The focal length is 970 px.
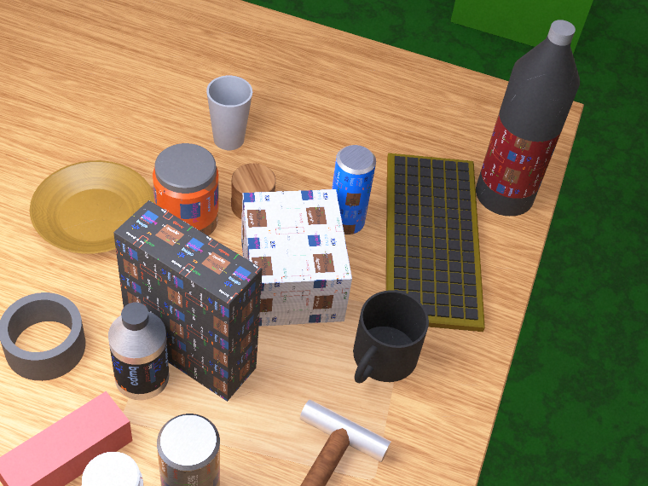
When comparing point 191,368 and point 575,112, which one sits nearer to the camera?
point 191,368

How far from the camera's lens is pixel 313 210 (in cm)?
125.9

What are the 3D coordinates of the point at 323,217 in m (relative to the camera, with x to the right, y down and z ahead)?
(-0.001, -0.033, 1.252)

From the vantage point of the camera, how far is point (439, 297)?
1287 millimetres

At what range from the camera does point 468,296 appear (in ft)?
4.254

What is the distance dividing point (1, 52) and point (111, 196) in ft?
1.186

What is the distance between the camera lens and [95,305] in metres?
1.253

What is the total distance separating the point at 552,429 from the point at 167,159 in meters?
1.318

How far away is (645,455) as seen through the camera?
220.2cm

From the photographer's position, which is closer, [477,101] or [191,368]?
[191,368]

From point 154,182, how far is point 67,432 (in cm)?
34.8

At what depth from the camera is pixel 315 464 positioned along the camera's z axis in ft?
3.669

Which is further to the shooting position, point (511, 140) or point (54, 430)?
point (511, 140)

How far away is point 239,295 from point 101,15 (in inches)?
30.57

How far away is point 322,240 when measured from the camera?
122.8 centimetres

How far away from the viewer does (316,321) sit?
1260 mm

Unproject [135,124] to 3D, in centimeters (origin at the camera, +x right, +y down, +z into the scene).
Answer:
(-28.4, -17.9, 146.1)

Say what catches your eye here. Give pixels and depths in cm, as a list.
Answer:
- can (354,185): 127.6 cm
- bottle (139,352): 109.7 cm
